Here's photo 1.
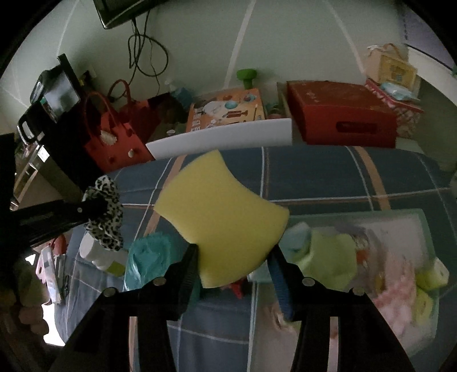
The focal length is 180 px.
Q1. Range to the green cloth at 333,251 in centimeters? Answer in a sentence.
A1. The camera is separated from the green cloth at 333,251 by 18.4 centimetres.

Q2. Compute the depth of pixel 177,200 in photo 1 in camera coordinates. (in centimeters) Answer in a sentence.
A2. The camera is separated from pixel 177,200 in photo 1 by 13.6 centimetres.

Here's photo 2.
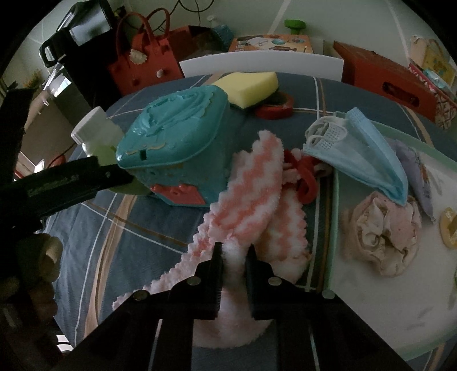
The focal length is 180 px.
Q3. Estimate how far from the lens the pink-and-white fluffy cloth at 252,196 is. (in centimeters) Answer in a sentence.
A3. The pink-and-white fluffy cloth at 252,196 is at a depth of 11.8 centimetres.

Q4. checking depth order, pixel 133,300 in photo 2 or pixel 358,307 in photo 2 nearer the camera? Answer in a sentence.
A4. Weighing pixel 133,300 in photo 2 against pixel 358,307 in photo 2 for camera distance, the nearer is pixel 133,300 in photo 2.

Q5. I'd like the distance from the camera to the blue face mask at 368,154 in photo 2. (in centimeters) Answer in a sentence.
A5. The blue face mask at 368,154 in photo 2 lies at roughly 10.2 centimetres from the camera.

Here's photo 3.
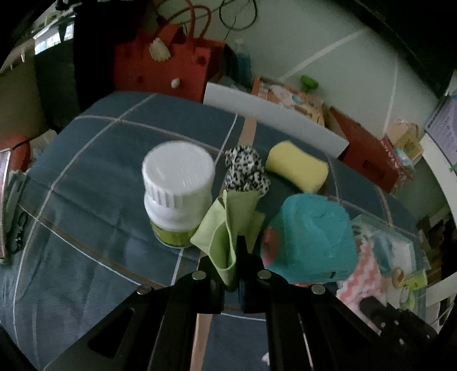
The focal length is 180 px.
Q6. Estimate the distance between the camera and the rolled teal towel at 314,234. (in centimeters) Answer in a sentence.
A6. The rolled teal towel at 314,234 is at a depth of 12.6 centimetres.

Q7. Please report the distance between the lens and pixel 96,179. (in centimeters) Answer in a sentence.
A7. The camera is separated from pixel 96,179 by 18.3 centimetres.

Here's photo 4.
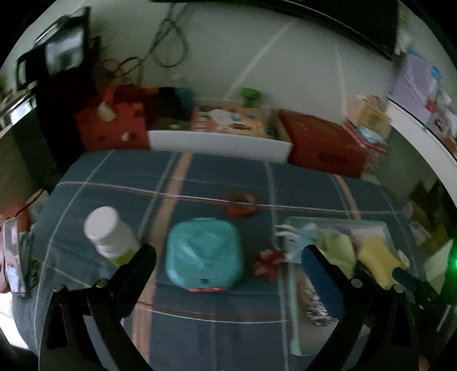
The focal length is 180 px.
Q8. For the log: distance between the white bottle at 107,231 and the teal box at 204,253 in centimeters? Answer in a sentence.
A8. The vector from the white bottle at 107,231 to the teal box at 204,253 has a length of 11.8 centimetres.

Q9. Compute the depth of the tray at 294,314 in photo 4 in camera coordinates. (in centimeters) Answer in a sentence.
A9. The tray at 294,314 in photo 4 lies at roughly 20.7 centimetres from the camera.

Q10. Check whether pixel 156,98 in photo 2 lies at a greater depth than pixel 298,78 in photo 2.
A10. Yes

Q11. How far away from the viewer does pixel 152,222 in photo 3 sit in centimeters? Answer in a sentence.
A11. The camera's distance to pixel 152,222 in photo 3 comes out to 13.5 centimetres.

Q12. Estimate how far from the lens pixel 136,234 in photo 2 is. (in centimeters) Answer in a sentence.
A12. The estimated depth of pixel 136,234 in photo 2 from the camera is 16.2 centimetres.

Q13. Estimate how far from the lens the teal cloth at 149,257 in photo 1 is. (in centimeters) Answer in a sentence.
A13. The camera is separated from the teal cloth at 149,257 in photo 1 by 18.3 centimetres.

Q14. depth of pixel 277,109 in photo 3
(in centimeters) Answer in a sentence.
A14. Seen from the camera, pixel 277,109 in photo 3 lies at a depth of 36.8 centimetres.

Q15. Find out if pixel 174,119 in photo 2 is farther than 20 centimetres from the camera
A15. No

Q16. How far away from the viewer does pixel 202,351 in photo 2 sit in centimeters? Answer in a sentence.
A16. Along the camera's viewing axis, pixel 202,351 in photo 2 is 10.0 centimetres out.

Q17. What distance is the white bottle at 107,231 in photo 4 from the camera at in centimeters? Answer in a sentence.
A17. The white bottle at 107,231 in photo 4 sits 16.7 centimetres from the camera.

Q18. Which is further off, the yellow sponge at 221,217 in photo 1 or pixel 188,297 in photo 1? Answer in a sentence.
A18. Comparing how far the yellow sponge at 221,217 in photo 1 and pixel 188,297 in photo 1 are from the camera, the farther is the yellow sponge at 221,217 in photo 1.

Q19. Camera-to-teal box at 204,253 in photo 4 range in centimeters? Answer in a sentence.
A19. The z-distance from the camera to the teal box at 204,253 in photo 4 is 18.0 centimetres.

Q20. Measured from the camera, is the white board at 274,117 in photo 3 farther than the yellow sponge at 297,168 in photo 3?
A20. Yes

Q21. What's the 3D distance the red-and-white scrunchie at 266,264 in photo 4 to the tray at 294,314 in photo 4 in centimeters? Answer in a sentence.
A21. Measured in 3D, the distance from the red-and-white scrunchie at 266,264 in photo 4 to the tray at 294,314 in photo 4 is 9.6 centimetres.

